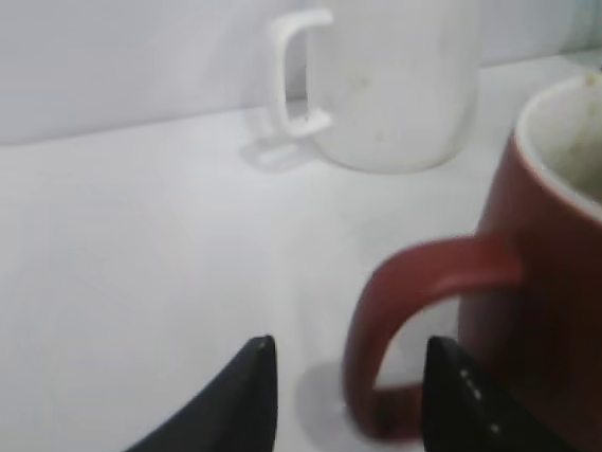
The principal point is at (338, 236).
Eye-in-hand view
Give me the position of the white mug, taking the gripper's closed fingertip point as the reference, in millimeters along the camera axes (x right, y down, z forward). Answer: (21, -110, 108)
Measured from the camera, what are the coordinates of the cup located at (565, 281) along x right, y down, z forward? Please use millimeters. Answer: (43, 9, 100)
